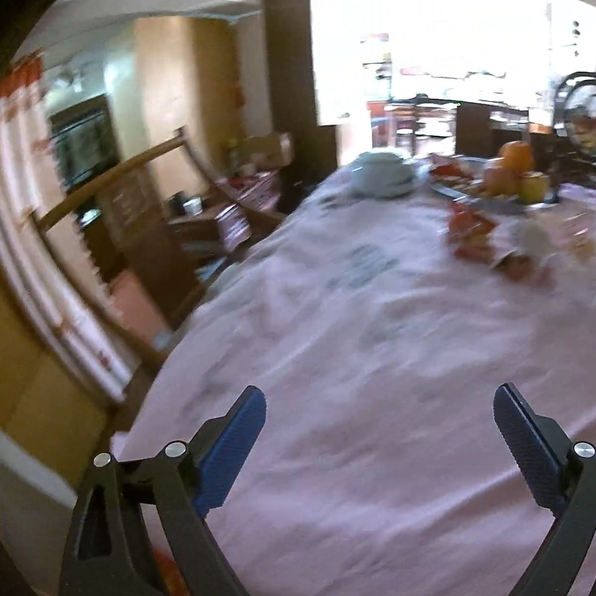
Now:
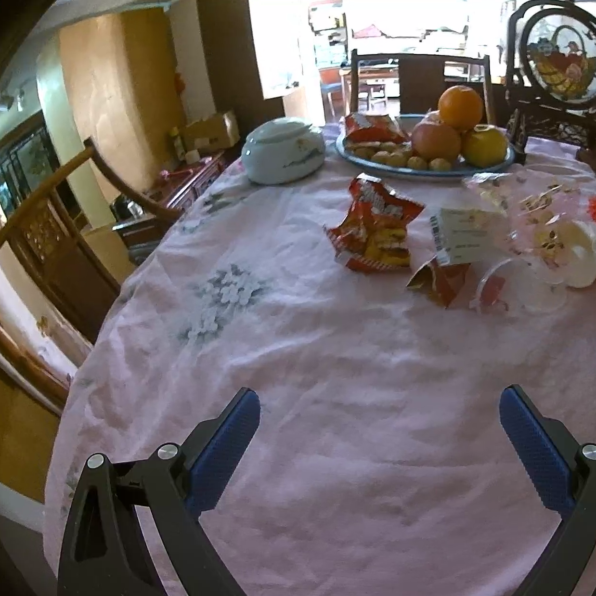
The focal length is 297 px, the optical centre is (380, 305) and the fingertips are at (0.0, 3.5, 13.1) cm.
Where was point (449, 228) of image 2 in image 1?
[522, 234]
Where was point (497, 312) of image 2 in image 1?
[547, 286]
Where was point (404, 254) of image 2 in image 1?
[489, 250]
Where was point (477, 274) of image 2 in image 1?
[535, 264]
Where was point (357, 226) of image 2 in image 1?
[459, 230]
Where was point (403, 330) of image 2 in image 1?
[494, 290]
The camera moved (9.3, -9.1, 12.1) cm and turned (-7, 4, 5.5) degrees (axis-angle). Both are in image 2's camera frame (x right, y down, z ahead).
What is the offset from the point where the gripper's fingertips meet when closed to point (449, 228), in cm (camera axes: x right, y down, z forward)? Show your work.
Match in image 1: (522, 234)
Lens distortion: too large to triangulate
Depth ≈ 22.0 cm
Right of the camera ≈ 5.4 cm
Down from the camera ≈ -6.0 cm
Offset = (right, down, depth) − fingertips = (5.4, -6.0, 22.0) − (0.0, 3.5, 13.1) = (5.4, -9.5, 8.9) cm
Would the fingertips close on that exact spot? no
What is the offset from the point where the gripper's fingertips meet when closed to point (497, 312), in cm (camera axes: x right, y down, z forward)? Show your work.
Match in image 1: (547, 286)
Lens distortion: too large to triangulate
Depth ≈ 23.6 cm
Right of the camera ≈ 9.8 cm
Down from the camera ≈ 0.5 cm
Offset = (right, down, depth) − fingertips = (9.8, 0.5, 23.6) − (0.0, 3.5, 13.1) = (9.8, -3.0, 10.5) cm
Would the fingertips close on that exact spot? no
